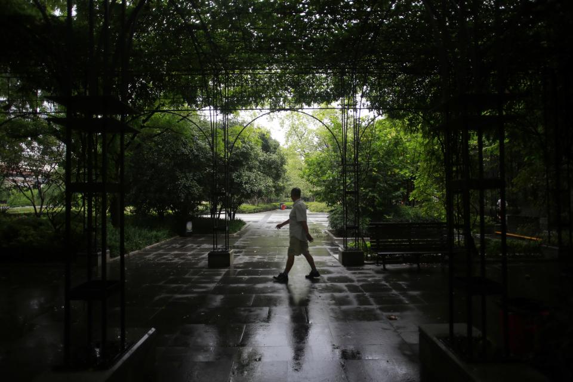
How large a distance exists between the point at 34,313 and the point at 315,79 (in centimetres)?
758

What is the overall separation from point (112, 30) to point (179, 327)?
5648 mm

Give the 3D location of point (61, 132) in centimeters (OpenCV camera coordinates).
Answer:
(-528, -138, 776)

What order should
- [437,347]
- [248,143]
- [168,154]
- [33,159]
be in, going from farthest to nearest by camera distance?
[248,143] > [168,154] > [33,159] > [437,347]

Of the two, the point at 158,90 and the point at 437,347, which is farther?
the point at 158,90

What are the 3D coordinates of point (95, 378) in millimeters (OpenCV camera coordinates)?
(-1339, 1310, 2318)

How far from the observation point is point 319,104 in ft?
30.1

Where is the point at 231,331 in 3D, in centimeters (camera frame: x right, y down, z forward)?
(-64, 164, 385)

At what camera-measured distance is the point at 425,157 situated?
28.8 feet

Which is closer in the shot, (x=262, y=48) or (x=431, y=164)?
(x=262, y=48)

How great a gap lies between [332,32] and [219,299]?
526 centimetres

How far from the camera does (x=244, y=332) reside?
3.82 metres

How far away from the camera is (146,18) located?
629 centimetres

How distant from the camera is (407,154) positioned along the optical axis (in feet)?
40.4

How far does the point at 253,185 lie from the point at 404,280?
35.8ft

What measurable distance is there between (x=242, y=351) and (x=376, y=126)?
11.1 m

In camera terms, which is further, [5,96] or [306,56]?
[5,96]

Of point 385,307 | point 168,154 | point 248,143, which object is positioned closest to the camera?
point 385,307

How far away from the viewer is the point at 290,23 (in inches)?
241

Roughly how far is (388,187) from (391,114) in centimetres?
475

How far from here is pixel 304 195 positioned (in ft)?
159

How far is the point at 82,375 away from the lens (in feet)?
7.72

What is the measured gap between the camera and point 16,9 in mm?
5453
